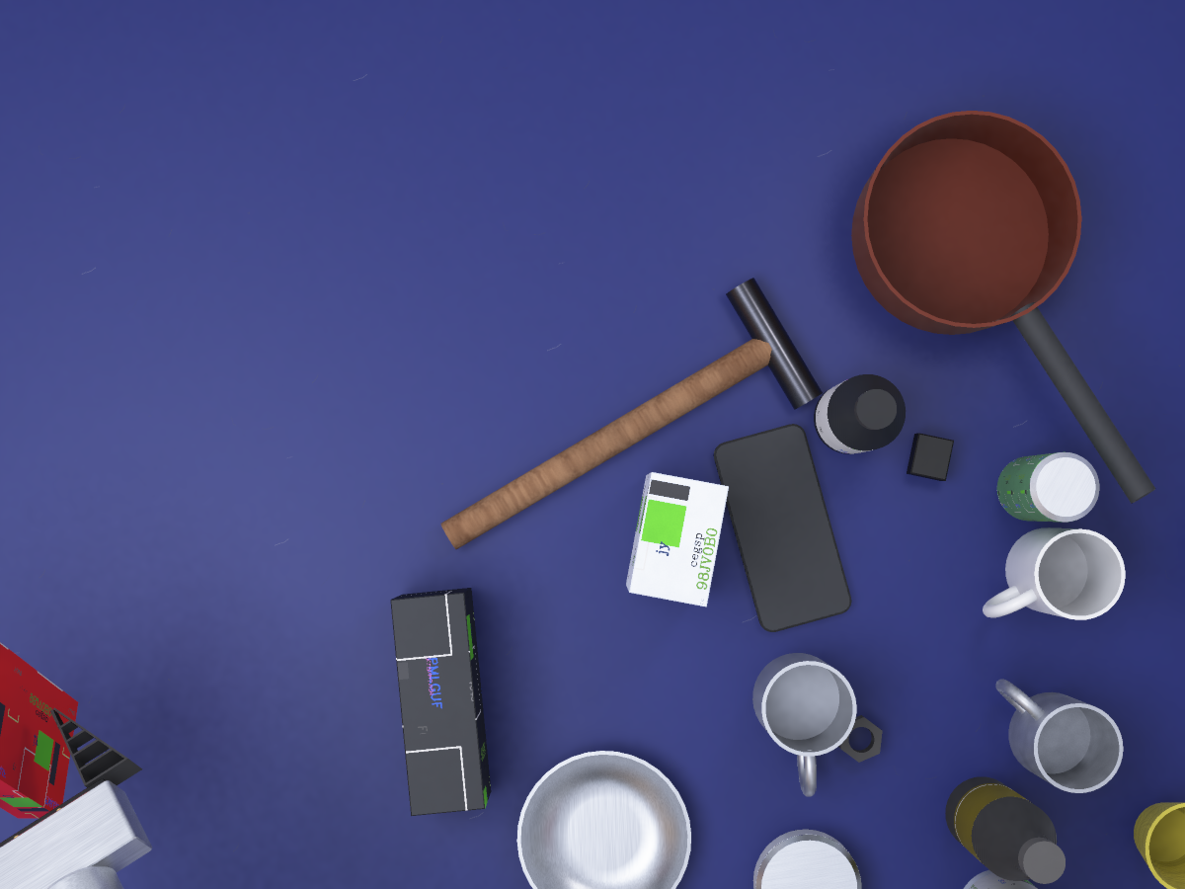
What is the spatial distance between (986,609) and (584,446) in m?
0.345

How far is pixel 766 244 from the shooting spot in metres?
1.685

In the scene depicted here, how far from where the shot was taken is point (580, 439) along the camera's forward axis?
1.680m

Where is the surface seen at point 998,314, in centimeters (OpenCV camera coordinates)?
(33.4, -10.7, 167.9)

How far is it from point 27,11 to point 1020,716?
99.9cm

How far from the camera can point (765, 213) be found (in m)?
1.686

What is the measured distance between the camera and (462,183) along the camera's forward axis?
1687 mm

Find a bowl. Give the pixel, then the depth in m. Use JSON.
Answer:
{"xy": [603, 826], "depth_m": 1.666}

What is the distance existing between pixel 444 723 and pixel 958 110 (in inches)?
25.76

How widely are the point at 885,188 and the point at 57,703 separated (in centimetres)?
77.3

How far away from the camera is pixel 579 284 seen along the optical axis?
5.525 feet

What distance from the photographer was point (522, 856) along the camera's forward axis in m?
1.643

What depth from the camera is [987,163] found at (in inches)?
66.27

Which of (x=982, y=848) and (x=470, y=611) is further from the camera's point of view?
(x=470, y=611)

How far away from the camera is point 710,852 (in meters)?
1.670

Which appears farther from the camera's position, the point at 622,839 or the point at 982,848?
the point at 622,839

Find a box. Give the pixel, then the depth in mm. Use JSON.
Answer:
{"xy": [440, 701], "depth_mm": 1577}

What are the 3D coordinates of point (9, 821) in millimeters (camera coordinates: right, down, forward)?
(-477, 308, 1670)
